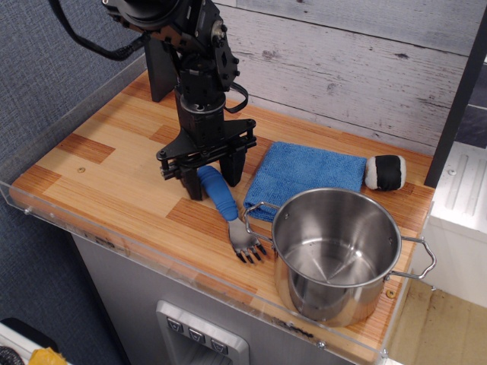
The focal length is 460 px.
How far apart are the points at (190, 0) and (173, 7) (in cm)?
4.3
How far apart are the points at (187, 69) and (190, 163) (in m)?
0.097
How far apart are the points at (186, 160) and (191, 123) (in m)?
0.037
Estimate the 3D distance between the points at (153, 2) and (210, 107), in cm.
13.2
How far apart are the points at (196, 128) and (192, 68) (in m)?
0.056
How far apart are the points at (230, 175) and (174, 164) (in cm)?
7.0
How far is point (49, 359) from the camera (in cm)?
25.9
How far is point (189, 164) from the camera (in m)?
0.436
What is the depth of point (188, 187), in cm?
44.9
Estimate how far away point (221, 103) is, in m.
0.402
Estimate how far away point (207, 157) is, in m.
0.449
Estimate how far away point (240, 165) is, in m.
0.468
